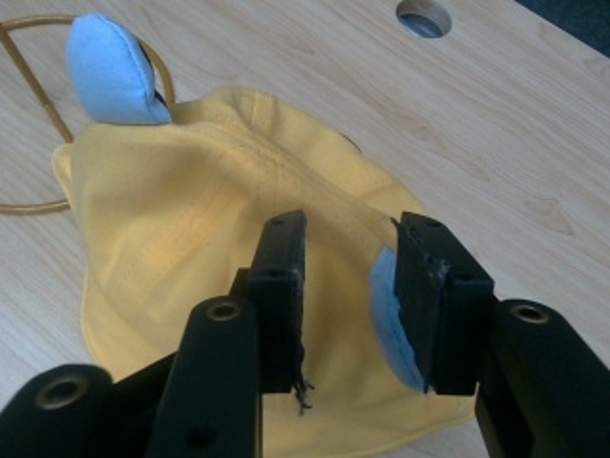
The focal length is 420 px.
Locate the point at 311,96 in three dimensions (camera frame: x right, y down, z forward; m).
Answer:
(0.005, -0.097, 0.304)

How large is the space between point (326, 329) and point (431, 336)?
0.070 meters

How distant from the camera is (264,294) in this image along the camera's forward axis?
0.248 feet

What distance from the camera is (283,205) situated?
0.114 metres

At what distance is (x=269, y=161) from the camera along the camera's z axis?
108 mm

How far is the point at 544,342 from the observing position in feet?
0.203

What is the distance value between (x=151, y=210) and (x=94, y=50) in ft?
0.174

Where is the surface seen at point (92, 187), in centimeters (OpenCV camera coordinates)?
(-7.7, -1.5, 15.1)

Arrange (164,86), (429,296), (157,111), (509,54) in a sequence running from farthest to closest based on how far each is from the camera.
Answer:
(509,54) → (164,86) → (157,111) → (429,296)

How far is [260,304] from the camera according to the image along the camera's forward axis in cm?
7.6

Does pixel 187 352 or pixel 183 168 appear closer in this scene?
pixel 187 352

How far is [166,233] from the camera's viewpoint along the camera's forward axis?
14.8cm

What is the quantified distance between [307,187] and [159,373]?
2.37 inches

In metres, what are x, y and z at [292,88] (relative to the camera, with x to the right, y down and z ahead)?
(-0.009, -0.103, 0.304)

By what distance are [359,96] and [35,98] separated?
0.732ft

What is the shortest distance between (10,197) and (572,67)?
0.436 meters

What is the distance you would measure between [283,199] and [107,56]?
0.210ft

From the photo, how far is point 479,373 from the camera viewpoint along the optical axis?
0.249ft

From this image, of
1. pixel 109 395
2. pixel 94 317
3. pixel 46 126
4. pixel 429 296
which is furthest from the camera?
pixel 46 126

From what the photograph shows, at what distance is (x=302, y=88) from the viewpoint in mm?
306

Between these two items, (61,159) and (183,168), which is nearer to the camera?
(183,168)

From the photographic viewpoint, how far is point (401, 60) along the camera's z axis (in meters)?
0.330

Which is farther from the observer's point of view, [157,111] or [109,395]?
[157,111]
